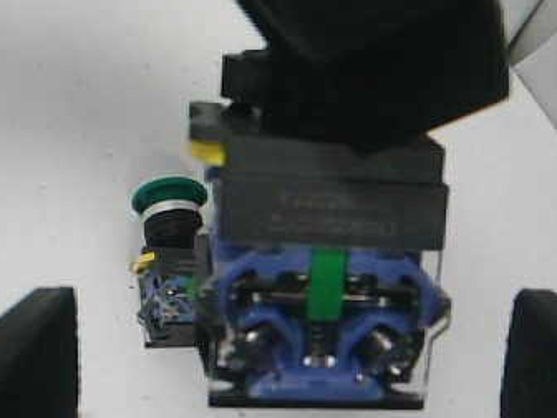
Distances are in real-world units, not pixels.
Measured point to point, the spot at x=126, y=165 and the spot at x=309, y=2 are 36.0 cm apart.
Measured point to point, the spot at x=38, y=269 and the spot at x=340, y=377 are 27.8 cm apart.
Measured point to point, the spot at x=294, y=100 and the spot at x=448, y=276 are 40.0 cm apart.
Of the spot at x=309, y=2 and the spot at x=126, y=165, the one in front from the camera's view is the spot at x=309, y=2.
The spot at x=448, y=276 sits 50.6 cm from the camera.
